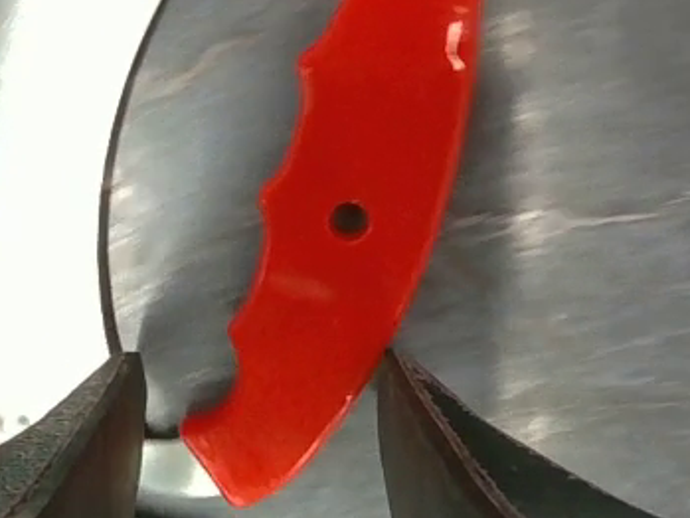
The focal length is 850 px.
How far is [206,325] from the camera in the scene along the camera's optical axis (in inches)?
5.97

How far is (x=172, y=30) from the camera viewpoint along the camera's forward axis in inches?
5.36

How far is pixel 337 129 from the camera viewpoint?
0.448 feet

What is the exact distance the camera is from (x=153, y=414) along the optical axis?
157 mm

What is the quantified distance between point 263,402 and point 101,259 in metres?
0.038

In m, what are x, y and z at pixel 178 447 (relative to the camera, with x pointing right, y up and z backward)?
(-0.032, -0.036, -0.159)

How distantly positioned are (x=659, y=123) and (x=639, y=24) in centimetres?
1.6

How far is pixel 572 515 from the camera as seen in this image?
81mm

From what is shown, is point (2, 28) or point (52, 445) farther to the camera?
point (2, 28)

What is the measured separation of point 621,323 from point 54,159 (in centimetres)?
10.1

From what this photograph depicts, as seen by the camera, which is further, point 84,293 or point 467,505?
point 84,293

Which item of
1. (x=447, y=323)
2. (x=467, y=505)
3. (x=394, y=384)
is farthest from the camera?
(x=447, y=323)

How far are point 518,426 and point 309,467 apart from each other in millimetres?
39

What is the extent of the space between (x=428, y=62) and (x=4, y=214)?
77mm

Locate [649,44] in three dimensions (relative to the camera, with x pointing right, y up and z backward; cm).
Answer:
(4.6, 3.3, -13.5)

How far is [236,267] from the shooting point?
14.8 centimetres

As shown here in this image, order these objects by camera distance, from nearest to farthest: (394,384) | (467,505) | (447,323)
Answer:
(467,505)
(394,384)
(447,323)

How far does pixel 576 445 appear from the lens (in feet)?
0.514

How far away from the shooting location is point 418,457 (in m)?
0.107

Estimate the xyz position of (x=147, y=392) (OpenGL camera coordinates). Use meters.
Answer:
(-0.037, -0.025, -0.156)

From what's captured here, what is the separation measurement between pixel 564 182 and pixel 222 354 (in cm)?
6.6

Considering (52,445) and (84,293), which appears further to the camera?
(84,293)

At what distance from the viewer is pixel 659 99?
137mm
